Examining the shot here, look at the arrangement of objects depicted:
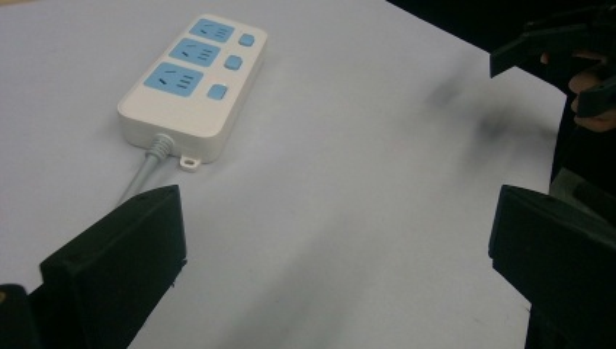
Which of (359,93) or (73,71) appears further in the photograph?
(359,93)

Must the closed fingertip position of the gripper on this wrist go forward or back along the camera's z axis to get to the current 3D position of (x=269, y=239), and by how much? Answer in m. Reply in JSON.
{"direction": "forward", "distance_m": 0.094}

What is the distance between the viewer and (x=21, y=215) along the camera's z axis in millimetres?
180

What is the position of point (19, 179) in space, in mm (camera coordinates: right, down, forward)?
(-177, 3, 192)

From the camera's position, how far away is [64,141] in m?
0.216

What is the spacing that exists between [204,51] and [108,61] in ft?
0.289

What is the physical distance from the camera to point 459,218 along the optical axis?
260mm

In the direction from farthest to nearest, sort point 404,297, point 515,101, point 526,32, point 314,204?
1. point 515,101
2. point 526,32
3. point 314,204
4. point 404,297

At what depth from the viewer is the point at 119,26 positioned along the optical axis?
0.311 meters

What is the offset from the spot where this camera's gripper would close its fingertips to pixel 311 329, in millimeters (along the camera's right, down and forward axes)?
(-8, 80, 65)

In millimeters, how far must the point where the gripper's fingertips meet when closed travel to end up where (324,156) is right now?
155

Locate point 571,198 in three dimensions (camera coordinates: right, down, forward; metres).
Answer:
(1.106, 0.099, 1.313)

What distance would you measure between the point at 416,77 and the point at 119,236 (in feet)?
1.282

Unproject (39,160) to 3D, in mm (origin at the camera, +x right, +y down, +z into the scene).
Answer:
(-174, -9, 203)

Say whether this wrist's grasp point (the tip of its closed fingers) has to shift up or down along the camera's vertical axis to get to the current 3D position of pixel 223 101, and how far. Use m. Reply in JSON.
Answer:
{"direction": "up", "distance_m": 0.063}

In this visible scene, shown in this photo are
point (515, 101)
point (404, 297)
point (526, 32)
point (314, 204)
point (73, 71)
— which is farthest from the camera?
point (515, 101)

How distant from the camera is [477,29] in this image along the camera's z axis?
22.27 inches

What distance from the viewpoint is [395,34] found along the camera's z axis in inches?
17.86

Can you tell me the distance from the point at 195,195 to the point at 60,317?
16.6 cm

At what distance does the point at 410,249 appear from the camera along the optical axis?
22.9cm

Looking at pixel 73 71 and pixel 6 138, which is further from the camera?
pixel 73 71

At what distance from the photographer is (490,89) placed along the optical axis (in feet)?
1.367

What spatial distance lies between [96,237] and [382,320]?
174 millimetres

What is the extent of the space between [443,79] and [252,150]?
0.286m

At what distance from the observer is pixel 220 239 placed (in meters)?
0.199

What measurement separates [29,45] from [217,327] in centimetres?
28.5

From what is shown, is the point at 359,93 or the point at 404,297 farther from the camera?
the point at 359,93
